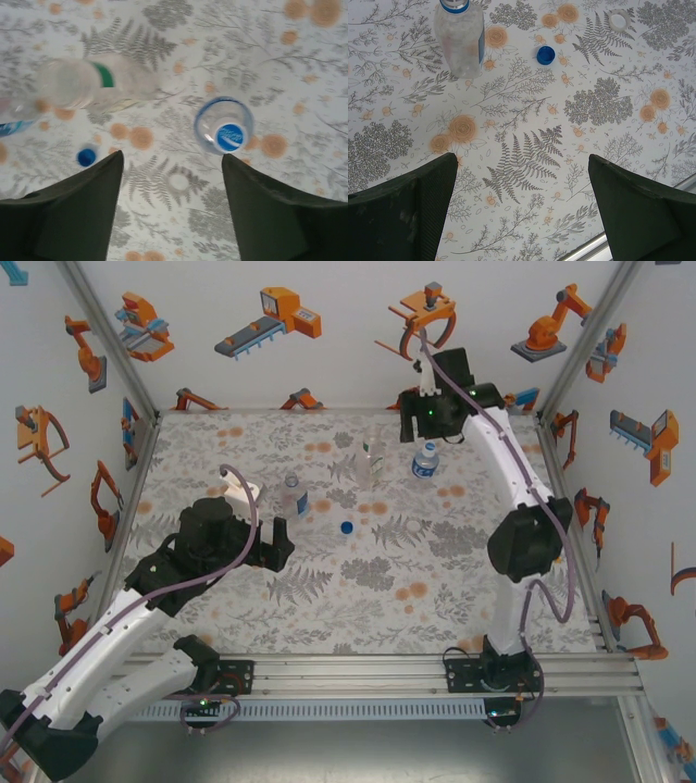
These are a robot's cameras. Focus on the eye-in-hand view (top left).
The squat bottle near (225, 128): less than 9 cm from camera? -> no
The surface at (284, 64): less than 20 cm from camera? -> no
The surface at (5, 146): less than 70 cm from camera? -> yes
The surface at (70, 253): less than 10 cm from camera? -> yes
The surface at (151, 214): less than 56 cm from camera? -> yes
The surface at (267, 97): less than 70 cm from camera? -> yes
